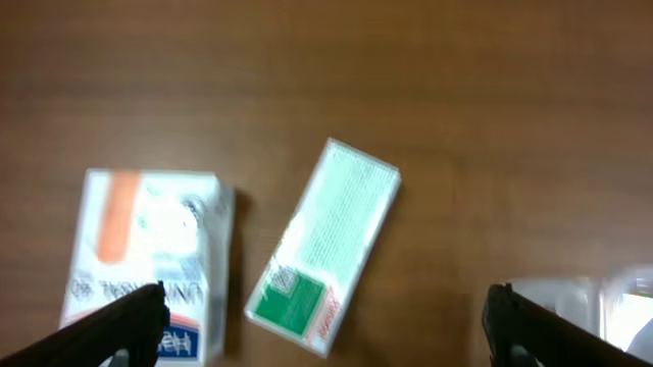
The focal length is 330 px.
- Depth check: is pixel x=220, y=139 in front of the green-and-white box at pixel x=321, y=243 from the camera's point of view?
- no
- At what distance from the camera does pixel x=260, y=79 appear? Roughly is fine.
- 10 inches
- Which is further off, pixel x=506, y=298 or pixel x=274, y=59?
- pixel x=274, y=59
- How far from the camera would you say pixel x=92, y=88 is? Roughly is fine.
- 10 inches
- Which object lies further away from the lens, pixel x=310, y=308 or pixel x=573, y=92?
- pixel x=573, y=92
